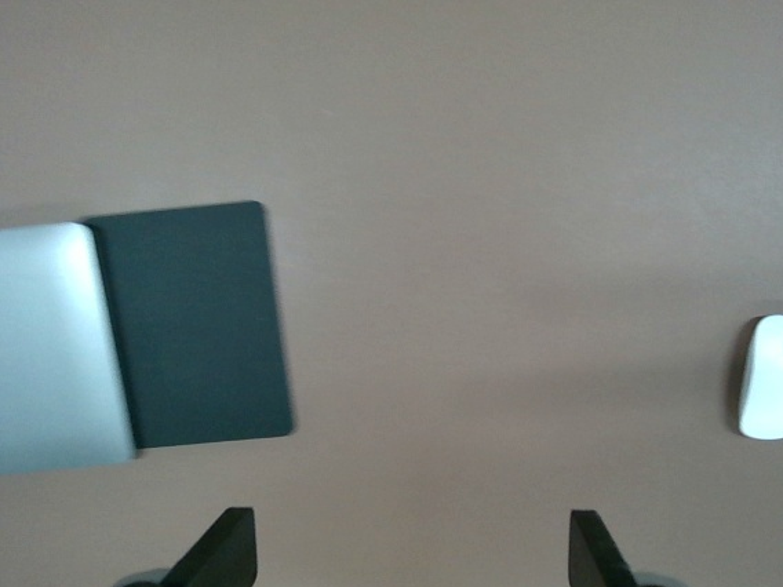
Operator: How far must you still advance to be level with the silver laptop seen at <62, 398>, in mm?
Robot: Estimated 299 mm.
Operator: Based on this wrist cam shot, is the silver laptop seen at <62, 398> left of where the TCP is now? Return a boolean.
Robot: True
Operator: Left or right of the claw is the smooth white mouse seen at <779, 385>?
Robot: Right, judging by the image.
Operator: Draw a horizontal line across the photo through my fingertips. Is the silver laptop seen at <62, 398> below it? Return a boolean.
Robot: False.
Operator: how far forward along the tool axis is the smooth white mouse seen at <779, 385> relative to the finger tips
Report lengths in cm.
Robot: Close to 29.5 cm.
